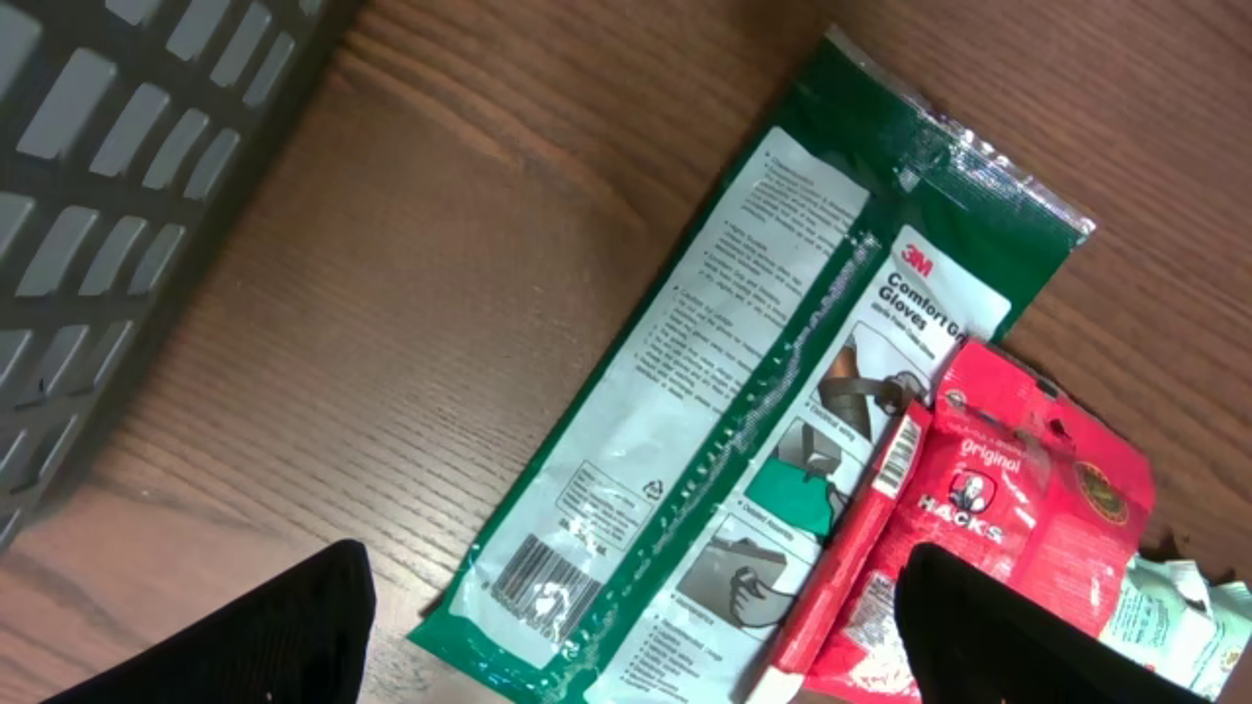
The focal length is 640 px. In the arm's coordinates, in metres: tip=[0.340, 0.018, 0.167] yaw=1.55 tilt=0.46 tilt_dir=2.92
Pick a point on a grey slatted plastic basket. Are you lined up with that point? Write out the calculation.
Grey slatted plastic basket: pixel (153, 87)
Going straight down, the gripper lands at: (588, 432)
Offset right in the image: about -0.114 m
Offset up in the image: about 0.100 m
Image right, in the arm's axes = (cos(yaw), sin(yaw)) = (cos(1.55), sin(1.55)) = (0.021, 1.000)
Image up, in the arm's axes = (-sin(yaw), cos(yaw)) = (-1.000, 0.021)
Move = offset right * image right + offset up * image up = -0.114 * (0.021, 1.000) + 0.100 * (-1.000, 0.021) = (-0.102, -0.112) m
New position = tip + move = (0.340, 0.018) + (-0.102, -0.112) = (0.238, -0.094) m
Distance to move = sqrt((-0.102)^2 + (-0.112)^2) = 0.151 m
Lined up (within 0.02 m)? 0.151 >= 0.02, so no
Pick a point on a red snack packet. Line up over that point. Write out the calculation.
Red snack packet: pixel (1028, 491)
Going straight down, the gripper lands at: (588, 432)
Offset right in the image: about 0.171 m
Offset up in the image: about -0.020 m
Image right, in the arm's axes = (cos(yaw), sin(yaw)) = (cos(1.55), sin(1.55)) = (0.021, 1.000)
Image up, in the arm's axes = (-sin(yaw), cos(yaw)) = (-1.000, 0.021)
Move = offset right * image right + offset up * image up = 0.171 * (0.021, 1.000) + (-0.020) * (-1.000, 0.021) = (0.024, 0.171) m
New position = tip + move = (0.340, 0.018) + (0.024, 0.171) = (0.364, 0.189) m
Distance to move = sqrt(0.024^2 + 0.171^2) = 0.173 m
Lined up before the move (within 0.02 m)? 0.173 >= 0.02, so no
